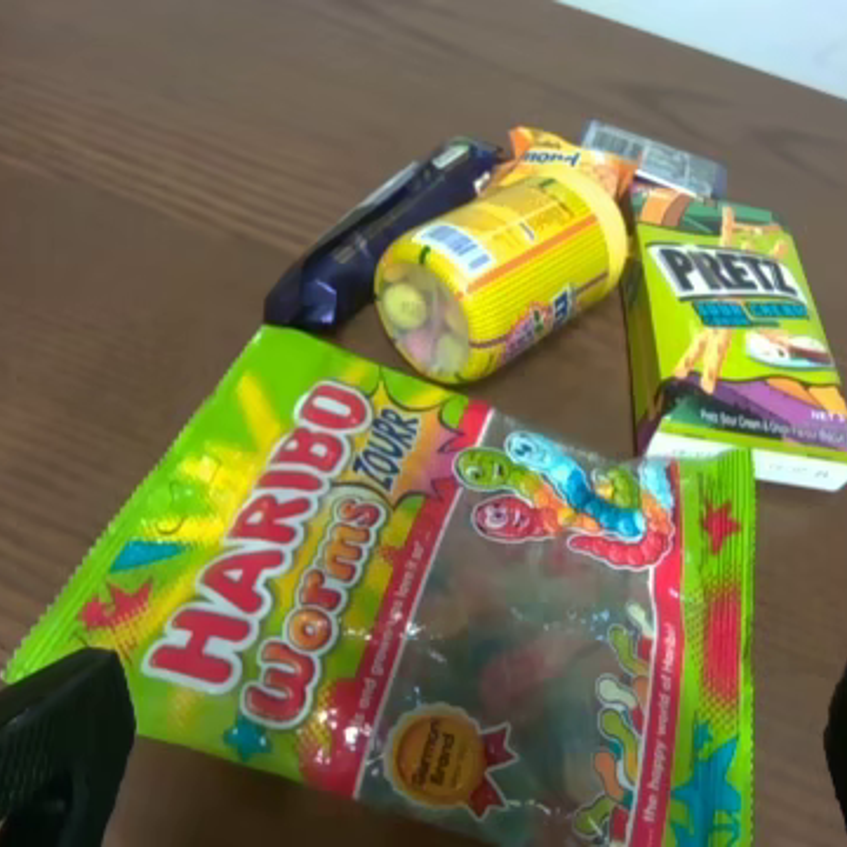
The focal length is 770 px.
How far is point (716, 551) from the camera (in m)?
0.24
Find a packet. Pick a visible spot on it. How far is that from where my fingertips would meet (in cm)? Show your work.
Where the fingertips would meet: at (467, 695), depth ≈ 9.5 cm
Packet: at (417, 608), depth ≈ 20.7 cm
Ahead = object depth - fingertip depth = 20.7 - 9.5 = 11.2 cm
Right of the fingertips ≈ -1.5 cm
Down from the fingertips ≈ 1.6 cm
Straight-line distance = √(ahead² + right² + down²) = √(11.2² + (-1.5)² + 1.6²) = 11.4 cm
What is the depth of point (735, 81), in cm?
51.8
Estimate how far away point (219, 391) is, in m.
0.26
